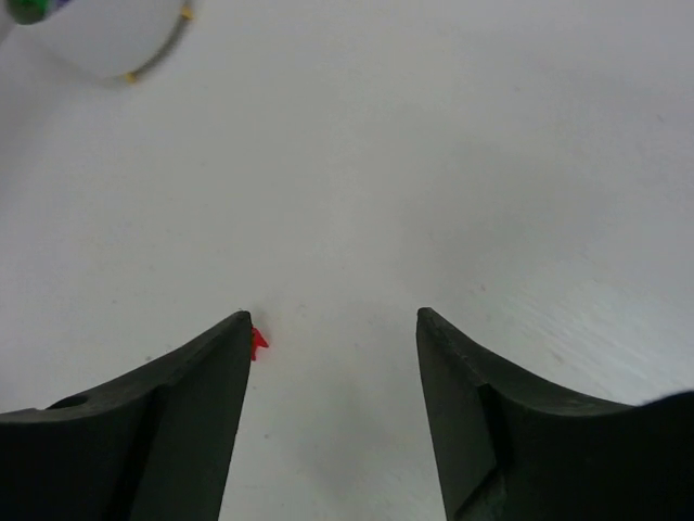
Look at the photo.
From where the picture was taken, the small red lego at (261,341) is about 314 mm away.
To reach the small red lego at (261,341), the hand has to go left.
